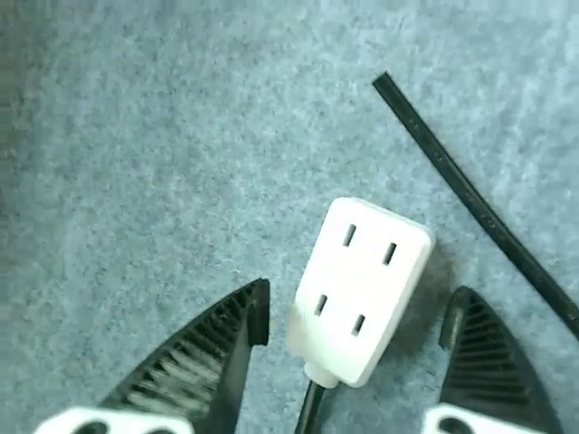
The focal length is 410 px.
> If I'm looking through this camera, how far away is the spot at (2, 162), in mm?
237
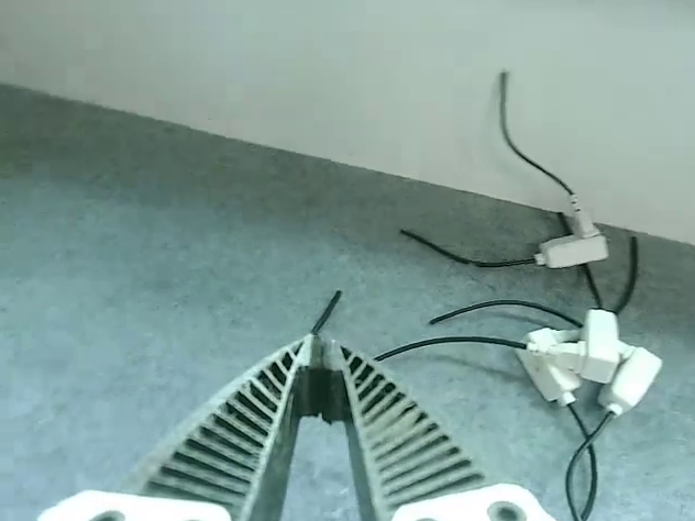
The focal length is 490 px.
> If I'm looking through this camera, how far away is the spot at (260, 425), in mm?
96
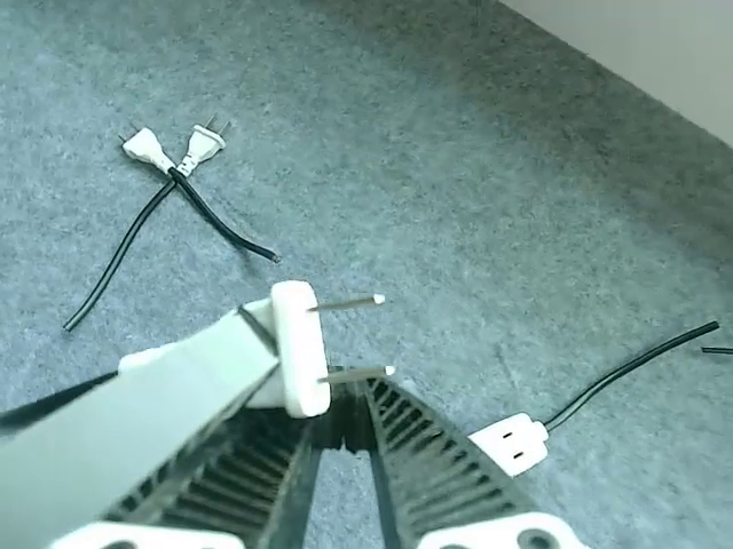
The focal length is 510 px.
> If I'm looking through this camera, how far away is the spot at (61, 189), in mm?
378
